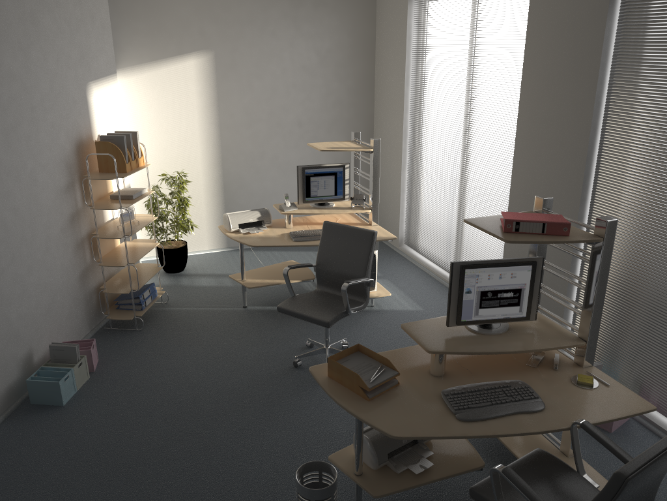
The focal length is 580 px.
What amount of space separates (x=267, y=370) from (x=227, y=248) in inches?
114

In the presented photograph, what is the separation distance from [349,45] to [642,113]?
3983 mm

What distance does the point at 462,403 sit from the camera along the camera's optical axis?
9.15 feet

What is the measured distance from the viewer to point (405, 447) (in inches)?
125

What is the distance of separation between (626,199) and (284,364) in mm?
2752

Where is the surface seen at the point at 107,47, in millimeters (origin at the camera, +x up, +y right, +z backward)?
(1813, -2029, -5177)

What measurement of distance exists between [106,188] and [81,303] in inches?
40.5

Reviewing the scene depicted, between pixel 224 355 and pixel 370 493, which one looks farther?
pixel 224 355

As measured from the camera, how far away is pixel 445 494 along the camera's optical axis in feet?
10.7

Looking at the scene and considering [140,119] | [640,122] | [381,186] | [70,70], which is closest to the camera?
[640,122]

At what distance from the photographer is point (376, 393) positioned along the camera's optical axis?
9.46 feet

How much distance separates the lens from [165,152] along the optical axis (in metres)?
6.52

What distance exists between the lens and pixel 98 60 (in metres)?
5.04

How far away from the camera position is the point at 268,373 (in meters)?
4.46

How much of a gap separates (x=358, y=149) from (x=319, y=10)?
2.27 metres

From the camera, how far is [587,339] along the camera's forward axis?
3088 mm

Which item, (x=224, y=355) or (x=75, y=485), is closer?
(x=75, y=485)

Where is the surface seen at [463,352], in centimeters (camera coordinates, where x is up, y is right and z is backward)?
(-53, 67, -299)

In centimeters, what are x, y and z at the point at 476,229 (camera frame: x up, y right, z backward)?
(20, 138, -556)

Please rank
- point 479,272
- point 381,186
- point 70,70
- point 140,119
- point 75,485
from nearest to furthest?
point 479,272
point 75,485
point 70,70
point 140,119
point 381,186

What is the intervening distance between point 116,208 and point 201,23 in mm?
2604

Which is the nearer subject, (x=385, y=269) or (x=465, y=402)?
(x=465, y=402)

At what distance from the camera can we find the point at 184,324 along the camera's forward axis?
524 centimetres
